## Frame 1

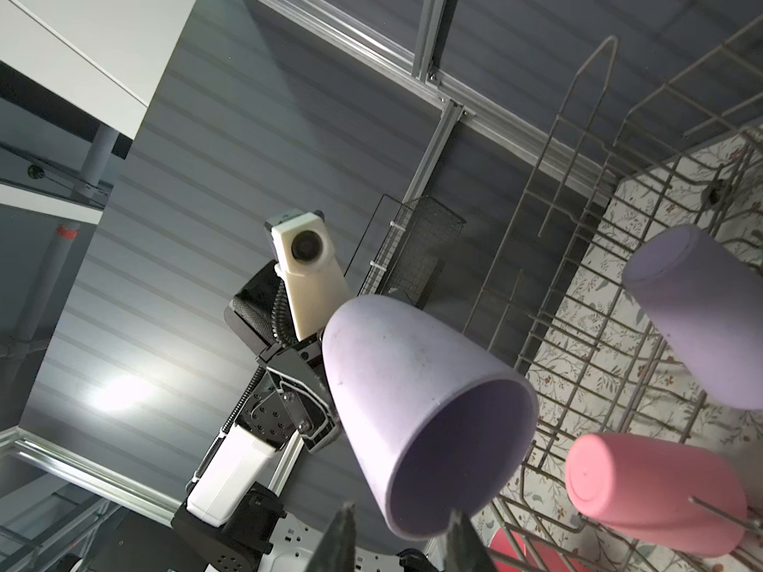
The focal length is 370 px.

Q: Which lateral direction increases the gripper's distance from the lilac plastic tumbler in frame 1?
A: Left.
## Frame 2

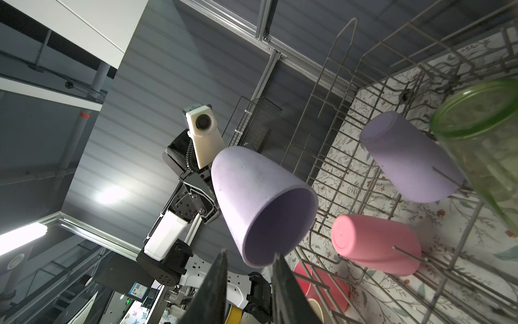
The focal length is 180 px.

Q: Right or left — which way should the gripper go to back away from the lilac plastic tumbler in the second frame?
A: Left.
